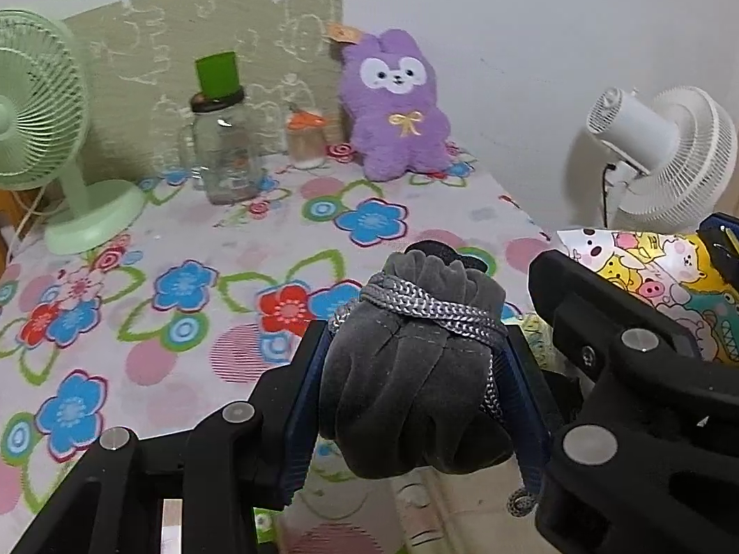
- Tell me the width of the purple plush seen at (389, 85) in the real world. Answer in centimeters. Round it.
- Somewhere near 12 centimeters.
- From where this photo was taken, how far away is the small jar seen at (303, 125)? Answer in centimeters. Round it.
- 54 centimeters from the camera.
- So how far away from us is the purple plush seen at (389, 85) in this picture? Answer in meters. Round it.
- 0.54 meters, roughly.
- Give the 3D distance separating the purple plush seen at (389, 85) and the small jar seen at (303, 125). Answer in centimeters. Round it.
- Estimated: 12 centimeters.
